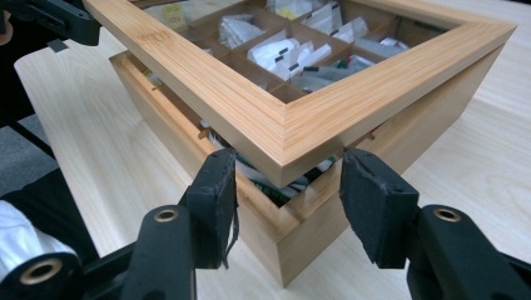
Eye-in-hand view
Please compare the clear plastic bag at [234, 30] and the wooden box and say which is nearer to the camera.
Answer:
The wooden box.
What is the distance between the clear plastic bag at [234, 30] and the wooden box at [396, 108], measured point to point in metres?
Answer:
0.166 m.
